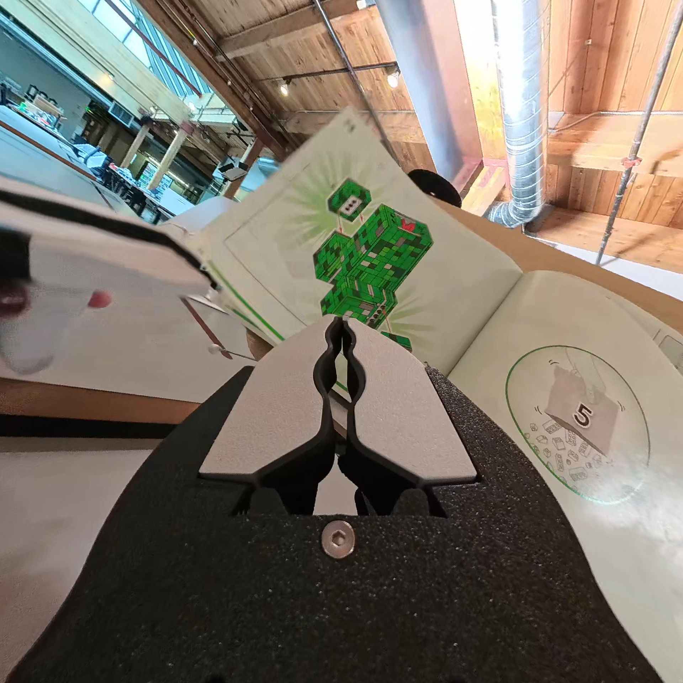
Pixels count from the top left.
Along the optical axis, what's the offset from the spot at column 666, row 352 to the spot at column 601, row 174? 258.6 centimeters
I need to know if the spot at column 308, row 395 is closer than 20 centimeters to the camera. Yes
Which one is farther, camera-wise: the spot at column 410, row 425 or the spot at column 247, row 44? The spot at column 247, row 44
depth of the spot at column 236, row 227 17.7 centimeters
